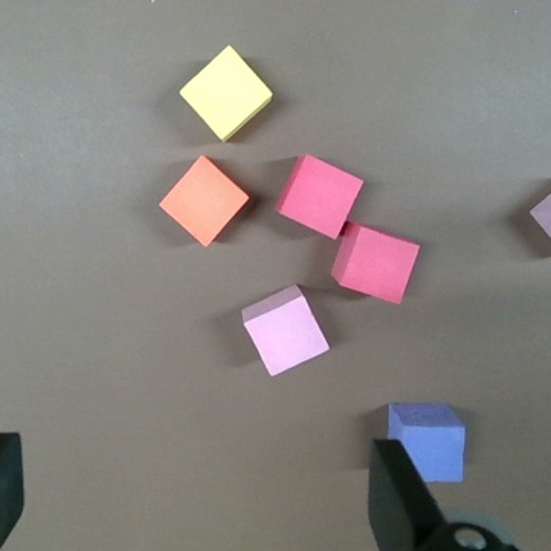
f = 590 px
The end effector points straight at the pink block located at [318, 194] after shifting 0.088 m to the right and 0.076 m up.
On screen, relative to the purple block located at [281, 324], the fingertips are lower.
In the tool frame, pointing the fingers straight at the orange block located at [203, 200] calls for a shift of 0.018 m to the left and 0.070 m up.
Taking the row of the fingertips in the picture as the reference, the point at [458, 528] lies below it.
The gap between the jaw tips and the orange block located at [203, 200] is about 0.403 m.
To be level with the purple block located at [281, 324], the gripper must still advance 0.398 m.
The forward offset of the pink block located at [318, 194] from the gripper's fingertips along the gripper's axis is 0.396 m.
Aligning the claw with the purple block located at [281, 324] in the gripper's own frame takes 0.055 m to the right and 0.047 m down.
